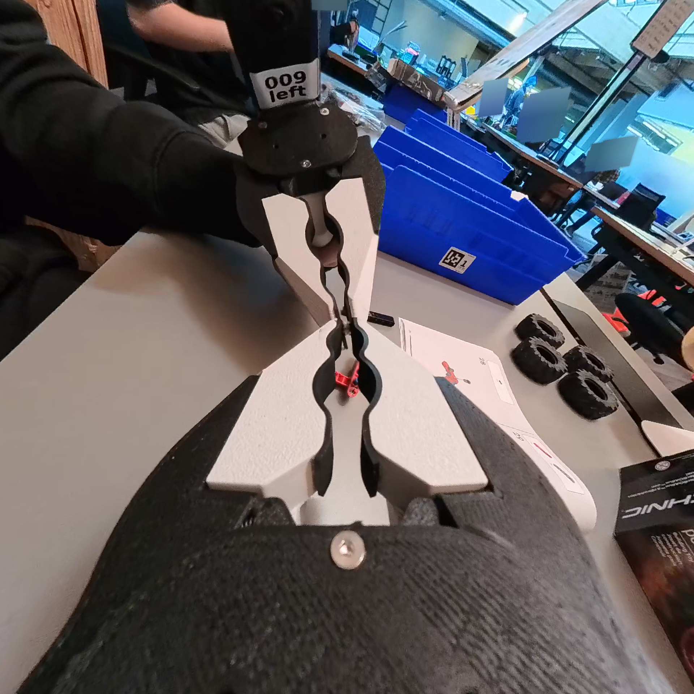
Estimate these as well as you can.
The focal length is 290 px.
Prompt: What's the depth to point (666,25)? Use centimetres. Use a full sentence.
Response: In camera coordinates, point (666,25) has a depth of 210 centimetres.

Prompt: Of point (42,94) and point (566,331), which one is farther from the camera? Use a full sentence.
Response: Comparing point (42,94) and point (566,331), the more distant object is point (566,331).

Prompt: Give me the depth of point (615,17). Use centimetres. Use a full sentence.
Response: In this image, the depth of point (615,17) is roughly 418 centimetres.

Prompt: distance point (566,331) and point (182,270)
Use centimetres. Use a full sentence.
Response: Taking depth into account, point (566,331) and point (182,270) are 54 centimetres apart.

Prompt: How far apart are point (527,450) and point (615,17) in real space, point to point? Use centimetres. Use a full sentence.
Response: As the crow flies, point (527,450) to point (615,17) is 725 centimetres.

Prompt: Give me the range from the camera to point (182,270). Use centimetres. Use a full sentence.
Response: Point (182,270) appears at a camera distance of 24 centimetres.

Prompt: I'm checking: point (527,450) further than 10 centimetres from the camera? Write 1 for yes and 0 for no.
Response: 1

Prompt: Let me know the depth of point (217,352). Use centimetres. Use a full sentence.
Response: The image puts point (217,352) at a depth of 20 centimetres.

